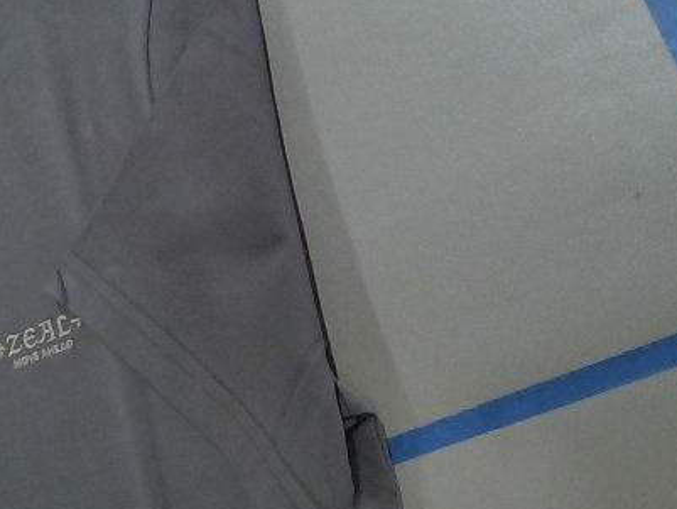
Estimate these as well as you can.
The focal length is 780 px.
### Camera distance of the spot at pixel (623, 5)?
27.5 centimetres

### How far does the camera sit from the spot at pixel (286, 320)?
30.2 centimetres

### Say the depth of the spot at pixel (637, 14).
27.3 centimetres

### Estimate the real-world distance between the spot at pixel (623, 5) and the spot at pixel (216, 9).
16.5 centimetres

### How far off is the spot at pixel (596, 455) from whoever took this picture?
26.1 centimetres

### I want to know how far the spot at pixel (333, 288) is from the camera.
30.6 centimetres

### Please report the distance between the lens and the spot at pixel (216, 9).
33.7 centimetres

### What's the camera's distance to the spot at pixel (352, 364)?
29.9 centimetres

